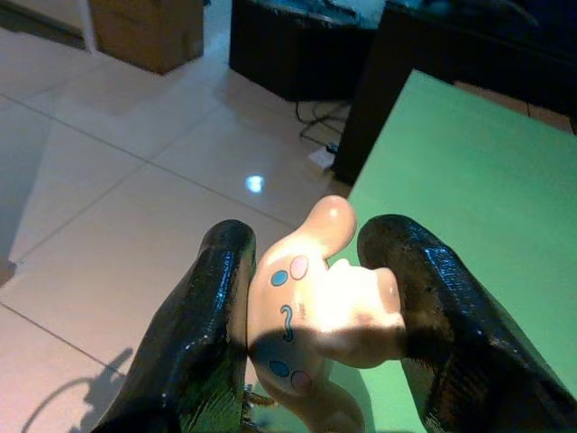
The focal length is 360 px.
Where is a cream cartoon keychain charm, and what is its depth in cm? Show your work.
Position in the image: (315, 313)
Endpoints: (248, 314), (399, 314)
Size in the image = 399 − 248 = 151 px
Actual size ≈ 3.1 cm
Depth = focal length × actual size / size in the image = 360 × 3.1 / 151 = 7.4 cm
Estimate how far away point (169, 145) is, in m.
1.13
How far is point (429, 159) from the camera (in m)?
0.35
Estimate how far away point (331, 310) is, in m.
0.07
